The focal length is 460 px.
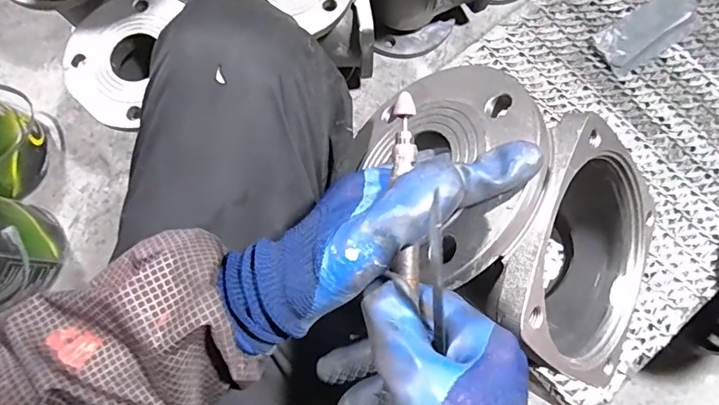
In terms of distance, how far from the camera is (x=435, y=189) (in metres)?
0.226

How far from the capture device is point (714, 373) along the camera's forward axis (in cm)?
67.4

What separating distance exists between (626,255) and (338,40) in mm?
435

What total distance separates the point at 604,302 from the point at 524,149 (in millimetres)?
172

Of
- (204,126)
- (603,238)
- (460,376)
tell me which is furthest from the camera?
(603,238)

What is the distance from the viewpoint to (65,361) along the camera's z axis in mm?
239

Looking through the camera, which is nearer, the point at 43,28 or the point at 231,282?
the point at 231,282

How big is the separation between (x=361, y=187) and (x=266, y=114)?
82mm

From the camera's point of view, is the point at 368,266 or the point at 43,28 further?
the point at 43,28

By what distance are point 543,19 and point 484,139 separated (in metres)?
0.364

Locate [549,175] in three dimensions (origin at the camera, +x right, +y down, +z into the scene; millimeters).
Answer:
(109, -15, 265)

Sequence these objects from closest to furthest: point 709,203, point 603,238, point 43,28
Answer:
point 603,238 → point 709,203 → point 43,28

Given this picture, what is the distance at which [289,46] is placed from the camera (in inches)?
11.55

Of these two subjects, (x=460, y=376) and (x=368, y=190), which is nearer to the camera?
(x=460, y=376)

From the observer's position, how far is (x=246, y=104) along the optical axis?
0.924 ft

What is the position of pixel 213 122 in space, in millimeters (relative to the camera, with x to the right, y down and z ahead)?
(-91, -50, 284)

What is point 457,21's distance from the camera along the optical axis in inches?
30.59

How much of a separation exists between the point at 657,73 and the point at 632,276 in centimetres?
33.6

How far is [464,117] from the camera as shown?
12.23 inches

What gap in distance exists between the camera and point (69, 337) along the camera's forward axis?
9.60 inches

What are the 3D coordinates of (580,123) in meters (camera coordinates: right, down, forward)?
(0.130, -0.046, 0.269)

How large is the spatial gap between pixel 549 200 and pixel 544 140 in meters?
0.040

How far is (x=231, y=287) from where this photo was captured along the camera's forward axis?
0.241 meters
